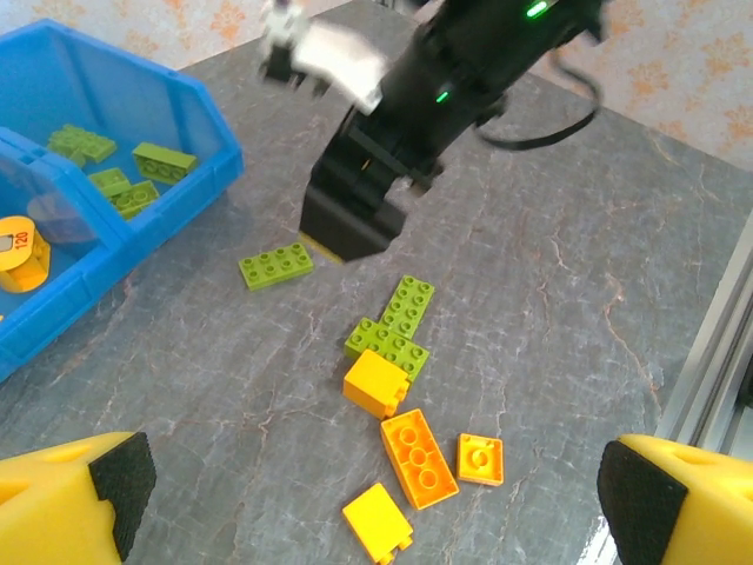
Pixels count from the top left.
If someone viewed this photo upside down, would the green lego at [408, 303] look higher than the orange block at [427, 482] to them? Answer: no
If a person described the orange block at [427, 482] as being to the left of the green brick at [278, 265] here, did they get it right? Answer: no
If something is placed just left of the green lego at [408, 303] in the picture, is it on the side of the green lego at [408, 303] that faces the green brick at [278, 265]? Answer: yes
